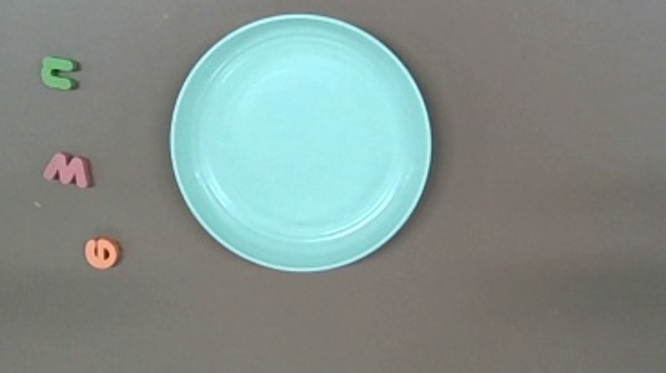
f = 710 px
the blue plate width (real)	19.7 cm
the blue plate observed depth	55.1 cm
